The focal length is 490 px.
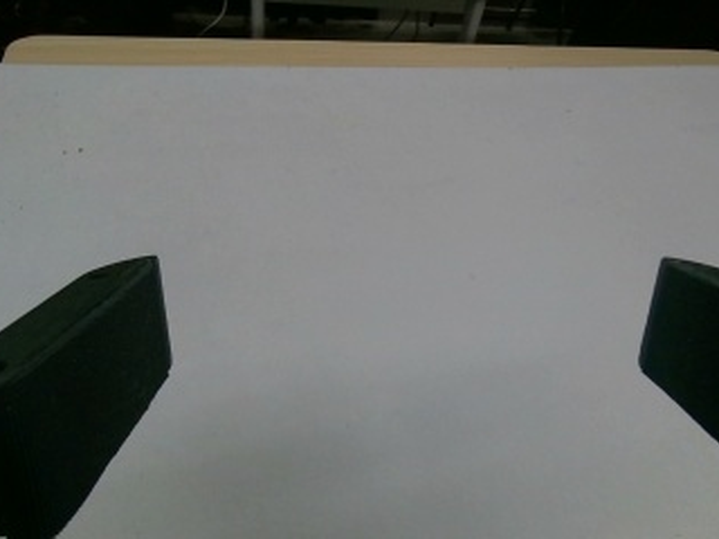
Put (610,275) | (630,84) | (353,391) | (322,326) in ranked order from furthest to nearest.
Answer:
1. (630,84)
2. (610,275)
3. (322,326)
4. (353,391)

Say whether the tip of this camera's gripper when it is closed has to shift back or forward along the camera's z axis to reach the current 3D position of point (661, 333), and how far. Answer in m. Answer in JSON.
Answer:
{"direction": "back", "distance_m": 0.022}

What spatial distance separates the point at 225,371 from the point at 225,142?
0.162 m

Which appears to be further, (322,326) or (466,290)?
(466,290)

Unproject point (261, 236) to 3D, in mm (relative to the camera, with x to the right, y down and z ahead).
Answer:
(-50, -17, 250)

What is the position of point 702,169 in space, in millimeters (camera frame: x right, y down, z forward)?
(258, -75, 358)

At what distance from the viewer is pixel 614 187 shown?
1.065 ft

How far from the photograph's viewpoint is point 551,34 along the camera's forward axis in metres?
2.401

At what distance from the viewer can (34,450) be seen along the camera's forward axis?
59mm

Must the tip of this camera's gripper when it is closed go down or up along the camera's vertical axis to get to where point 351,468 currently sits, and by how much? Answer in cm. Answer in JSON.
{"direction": "down", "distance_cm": 6.9}

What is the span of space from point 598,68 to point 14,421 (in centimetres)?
53.7

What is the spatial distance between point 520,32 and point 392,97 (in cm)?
239.7

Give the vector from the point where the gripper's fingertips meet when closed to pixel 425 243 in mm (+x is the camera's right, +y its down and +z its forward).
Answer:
(23, -16, 151)

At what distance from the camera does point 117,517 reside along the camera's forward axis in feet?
0.505

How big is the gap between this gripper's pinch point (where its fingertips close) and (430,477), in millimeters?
98

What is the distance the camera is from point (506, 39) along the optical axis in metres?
2.291

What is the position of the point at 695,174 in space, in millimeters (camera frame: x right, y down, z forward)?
(248, -71, 351)

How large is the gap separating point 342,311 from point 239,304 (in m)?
0.046

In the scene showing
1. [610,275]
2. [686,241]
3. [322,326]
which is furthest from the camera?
[686,241]

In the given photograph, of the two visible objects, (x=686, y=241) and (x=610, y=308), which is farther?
(x=686, y=241)

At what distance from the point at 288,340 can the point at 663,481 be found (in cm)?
15.9

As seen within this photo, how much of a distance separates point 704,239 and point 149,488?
1.080 ft

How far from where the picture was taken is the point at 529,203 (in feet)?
0.985

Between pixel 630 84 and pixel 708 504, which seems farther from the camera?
pixel 630 84

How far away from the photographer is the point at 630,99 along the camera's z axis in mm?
426

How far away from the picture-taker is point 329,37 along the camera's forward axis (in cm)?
200.7

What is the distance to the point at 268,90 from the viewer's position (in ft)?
1.157
